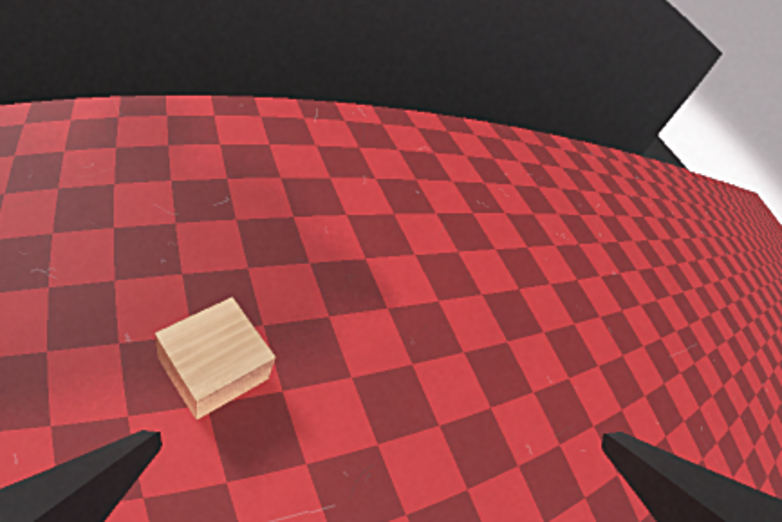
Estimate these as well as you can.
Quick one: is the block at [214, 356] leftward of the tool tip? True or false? True.
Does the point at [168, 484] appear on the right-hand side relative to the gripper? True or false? False.
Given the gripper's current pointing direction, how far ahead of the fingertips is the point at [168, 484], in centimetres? 2.2 centimetres.
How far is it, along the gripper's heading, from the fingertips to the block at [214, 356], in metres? 0.042 metres.
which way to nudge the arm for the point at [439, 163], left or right Right.
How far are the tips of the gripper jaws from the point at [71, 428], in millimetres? 105 millimetres.
